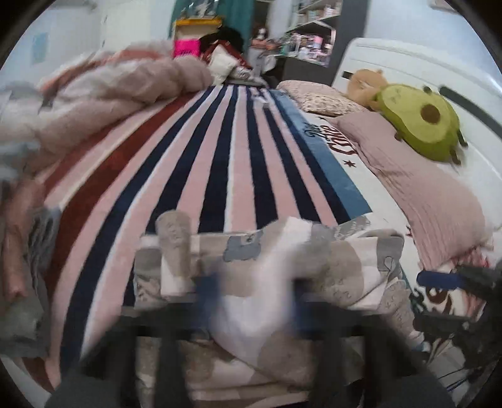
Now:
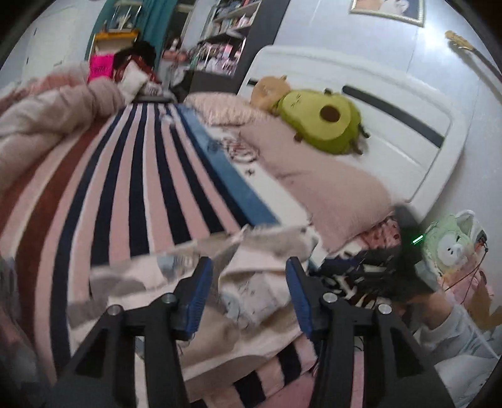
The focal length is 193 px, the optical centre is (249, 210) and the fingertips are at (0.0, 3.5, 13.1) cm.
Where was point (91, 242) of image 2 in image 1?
[154, 206]
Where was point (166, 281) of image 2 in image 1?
[232, 265]
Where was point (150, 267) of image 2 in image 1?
[217, 247]
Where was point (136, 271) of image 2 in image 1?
[196, 248]
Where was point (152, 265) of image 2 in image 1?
[220, 245]
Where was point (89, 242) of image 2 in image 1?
[151, 207]
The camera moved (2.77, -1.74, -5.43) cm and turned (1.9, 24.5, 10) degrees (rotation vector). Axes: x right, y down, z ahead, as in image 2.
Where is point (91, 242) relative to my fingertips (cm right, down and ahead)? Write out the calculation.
Same point in image 1: (154, 206)
Lens distortion: too large to triangulate
Estimated depth ≈ 22.0 cm
Right of the camera ≈ -24.4 cm
Down from the camera ≈ 4.8 cm
From the fingertips = (right, down, depth) - fingertips = (-24.4, 4.8, 22.0) - (0.0, 3.5, 13.1) = (-24.4, 1.3, 8.9) cm
Between the fingers? no
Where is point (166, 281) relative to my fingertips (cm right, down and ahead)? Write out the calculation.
Same point in image 1: (232, 265)
Lens distortion: too large to triangulate
Estimated depth ≈ 20.7 cm
Right of the camera ≈ -10.1 cm
Down from the camera ≈ 8.6 cm
From the fingertips = (right, down, depth) - fingertips = (-10.1, 8.6, 20.7) - (0.0, 3.5, 13.1) = (-10.1, 5.1, 7.6) cm
Between the fingers? no
